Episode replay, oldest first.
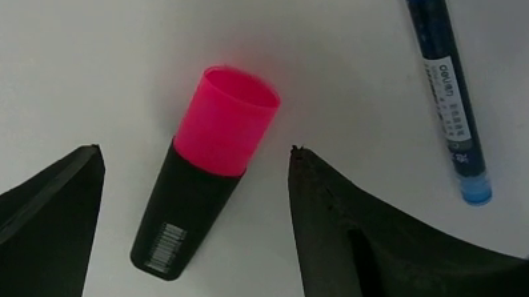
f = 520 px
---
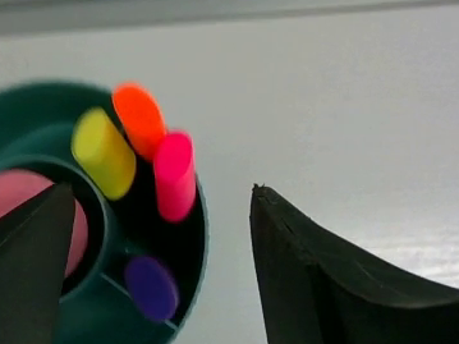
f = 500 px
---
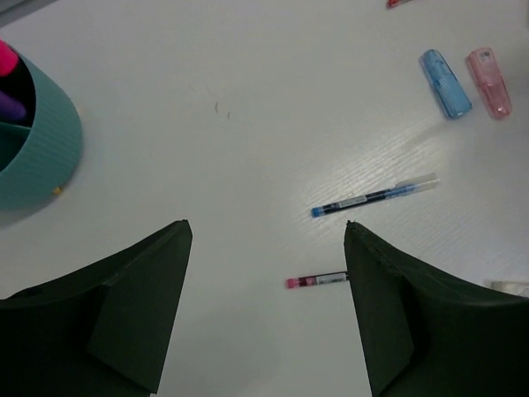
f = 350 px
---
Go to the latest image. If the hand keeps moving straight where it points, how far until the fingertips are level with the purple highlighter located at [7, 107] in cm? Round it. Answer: approximately 14 cm
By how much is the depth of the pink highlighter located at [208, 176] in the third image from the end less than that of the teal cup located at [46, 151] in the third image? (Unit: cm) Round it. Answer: 12 cm
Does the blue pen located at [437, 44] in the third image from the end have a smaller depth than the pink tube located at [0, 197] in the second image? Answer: yes
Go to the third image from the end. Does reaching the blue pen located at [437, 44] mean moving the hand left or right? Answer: right
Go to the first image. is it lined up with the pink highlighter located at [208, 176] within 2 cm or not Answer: no
